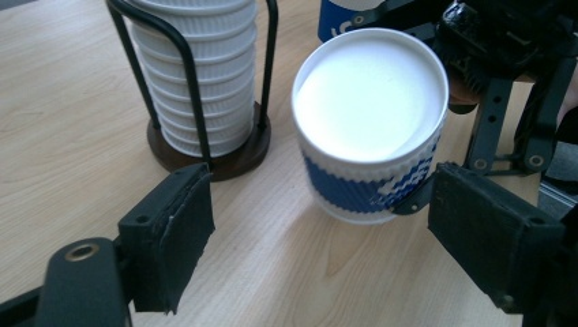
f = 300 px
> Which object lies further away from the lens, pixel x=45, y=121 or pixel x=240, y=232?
Pixel x=45, y=121.
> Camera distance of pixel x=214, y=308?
Approximately 18.8 centimetres.
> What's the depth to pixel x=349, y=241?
Approximately 22.7 centimetres.
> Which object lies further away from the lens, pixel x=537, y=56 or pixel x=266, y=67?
Pixel x=266, y=67.
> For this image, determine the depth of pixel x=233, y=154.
Approximately 25.0 centimetres.
